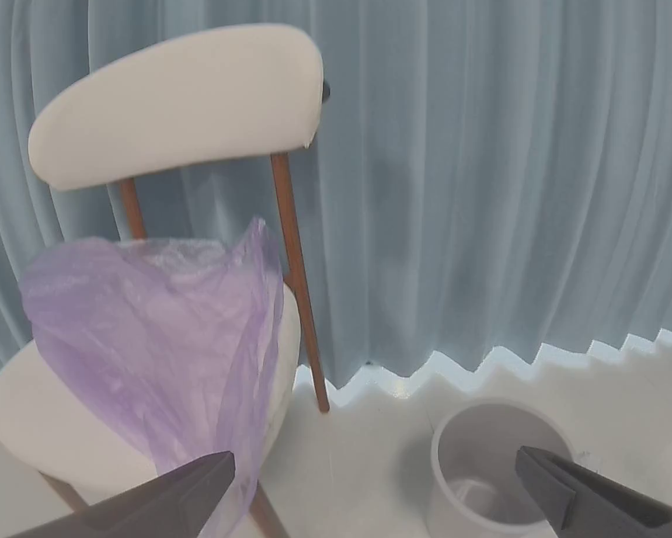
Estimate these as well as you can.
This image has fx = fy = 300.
Question: What's the depth of the spot at (156, 219) in this frame?
[A] 112 cm
[B] 208 cm
[C] 386 cm
[D] 60 cm
Answer: [D] 60 cm

Question: Estimate the distance from the camera to the spot at (232, 107).
[A] 57 cm
[B] 28 cm
[C] 40 cm
[D] 83 cm
Answer: [C] 40 cm

Question: What is the distance between the camera and the spot at (488, 427)?
[A] 96 cm
[B] 24 cm
[C] 48 cm
[D] 190 cm
Answer: [C] 48 cm

Question: Can you estimate how far the spot at (156, 219) is from the spot at (554, 246)?
[A] 93 cm
[B] 189 cm
[C] 382 cm
Answer: [A] 93 cm

Question: What's the camera's distance to the spot at (324, 497)?
[A] 57 cm
[B] 30 cm
Answer: [A] 57 cm

Question: What is the depth value of the spot at (554, 246)?
[A] 30 cm
[B] 14 cm
[C] 7 cm
[D] 65 cm
Answer: [D] 65 cm

Question: Give me the range from the camera to the spot at (570, 260).
[A] 35 cm
[B] 20 cm
[C] 62 cm
[D] 111 cm
Answer: [C] 62 cm

Question: What's the depth of the spot at (328, 246) in this frame?
[A] 129 cm
[B] 29 cm
[C] 272 cm
[D] 61 cm
Answer: [D] 61 cm

